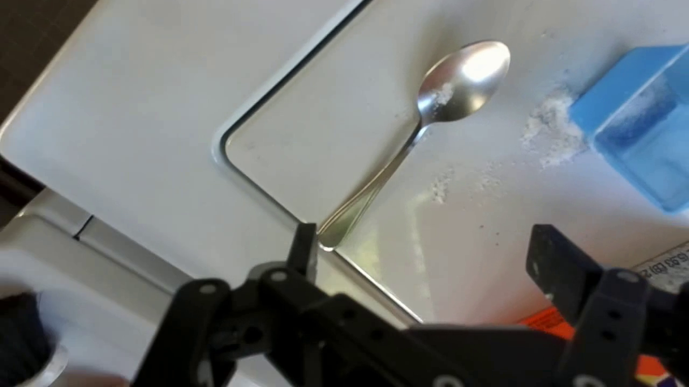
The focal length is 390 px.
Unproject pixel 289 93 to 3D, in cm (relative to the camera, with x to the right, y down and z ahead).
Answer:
(-3.2, -5.7, 22.1)

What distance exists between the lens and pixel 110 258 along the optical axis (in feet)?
1.037

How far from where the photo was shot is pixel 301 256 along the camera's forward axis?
0.130 m

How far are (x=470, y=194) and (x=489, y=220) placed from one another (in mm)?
28

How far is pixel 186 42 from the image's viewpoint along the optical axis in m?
0.203

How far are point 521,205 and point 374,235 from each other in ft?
0.332

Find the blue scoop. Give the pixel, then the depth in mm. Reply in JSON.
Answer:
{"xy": [646, 145], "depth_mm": 237}

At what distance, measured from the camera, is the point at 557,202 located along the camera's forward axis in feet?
0.870

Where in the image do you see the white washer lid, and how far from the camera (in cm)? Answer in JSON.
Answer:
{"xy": [469, 269], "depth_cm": 29.8}

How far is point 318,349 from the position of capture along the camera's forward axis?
0.094m

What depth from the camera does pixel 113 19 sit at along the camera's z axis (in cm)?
19.4

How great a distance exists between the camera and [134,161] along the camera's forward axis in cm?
23.7

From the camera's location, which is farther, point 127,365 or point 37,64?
point 37,64

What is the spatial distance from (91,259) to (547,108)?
0.334 m

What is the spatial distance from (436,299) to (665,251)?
0.171 metres

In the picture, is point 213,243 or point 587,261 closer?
point 587,261

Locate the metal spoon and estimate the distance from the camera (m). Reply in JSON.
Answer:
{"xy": [434, 109], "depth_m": 0.225}

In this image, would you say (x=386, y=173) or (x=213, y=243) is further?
(x=213, y=243)

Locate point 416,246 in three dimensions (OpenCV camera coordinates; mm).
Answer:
(49, 37, 283)

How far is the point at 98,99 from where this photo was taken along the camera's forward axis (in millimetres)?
215
